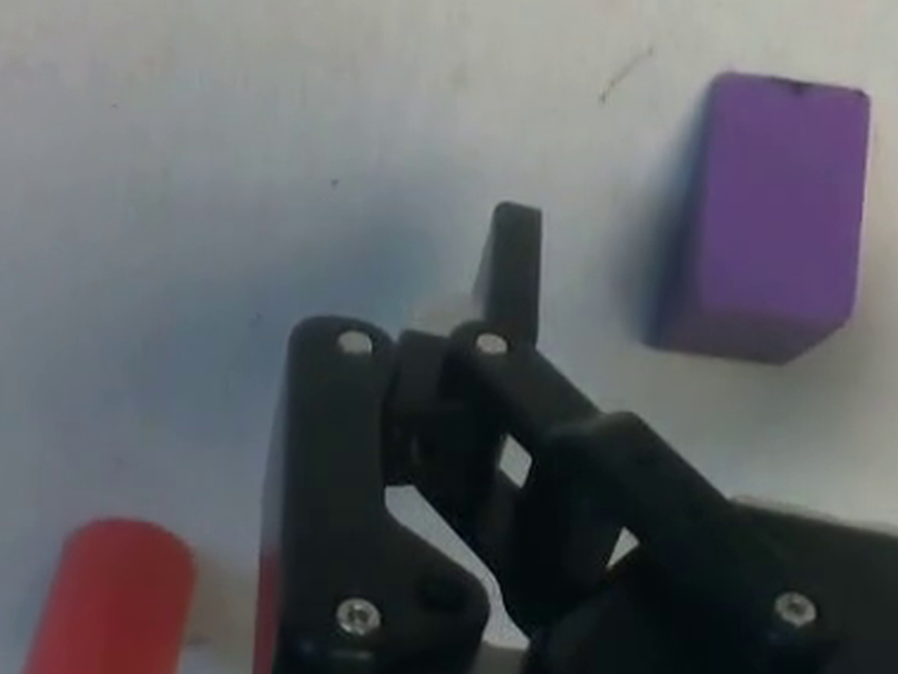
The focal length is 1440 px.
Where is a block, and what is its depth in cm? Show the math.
Location: (761, 284)
Opposite edges: (747, 358), (788, 80)
Apparent size = sqrt((788 - 747)^2 + (358 - 80)^2) = 281 px
Actual size ≈ 5.3 cm
Depth = focal length * actual size / apparent size = 1440 * 5.3 / 281 = 27.2 cm
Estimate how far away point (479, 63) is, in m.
0.25
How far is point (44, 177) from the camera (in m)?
0.26
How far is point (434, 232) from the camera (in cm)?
27.3
